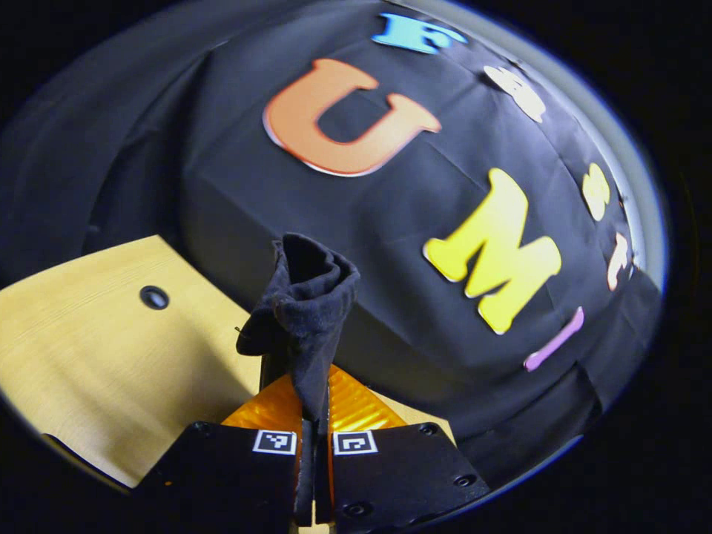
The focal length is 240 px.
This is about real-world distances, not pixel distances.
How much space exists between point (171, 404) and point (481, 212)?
0.674 m

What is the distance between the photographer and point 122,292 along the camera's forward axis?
0.251m

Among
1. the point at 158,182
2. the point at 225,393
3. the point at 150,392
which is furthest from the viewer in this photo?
the point at 158,182

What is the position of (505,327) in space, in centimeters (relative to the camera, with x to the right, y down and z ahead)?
(41.8, 18.1, 54.0)

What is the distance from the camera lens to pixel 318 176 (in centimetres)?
42.5

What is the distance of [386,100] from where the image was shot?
38.8 centimetres

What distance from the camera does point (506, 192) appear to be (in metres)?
0.444

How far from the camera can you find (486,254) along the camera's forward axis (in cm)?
48.1

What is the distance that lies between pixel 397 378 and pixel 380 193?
1.697 ft

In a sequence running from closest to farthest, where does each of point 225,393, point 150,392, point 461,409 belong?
point 150,392, point 225,393, point 461,409

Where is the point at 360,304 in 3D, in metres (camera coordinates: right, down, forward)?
(0.010, 0.090, 0.495)

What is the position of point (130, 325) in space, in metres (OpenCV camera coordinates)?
(-0.336, 0.103, 0.227)

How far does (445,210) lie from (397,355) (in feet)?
1.288

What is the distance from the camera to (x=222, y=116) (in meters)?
0.353

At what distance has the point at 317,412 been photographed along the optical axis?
0.263ft

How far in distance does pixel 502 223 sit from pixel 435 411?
2.288 feet

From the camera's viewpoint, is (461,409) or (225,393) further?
(461,409)

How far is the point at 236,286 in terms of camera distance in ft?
1.587

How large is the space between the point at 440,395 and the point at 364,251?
1.887 ft

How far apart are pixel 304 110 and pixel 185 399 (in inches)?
24.37

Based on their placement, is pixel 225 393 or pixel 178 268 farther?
pixel 178 268

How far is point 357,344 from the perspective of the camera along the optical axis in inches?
20.89
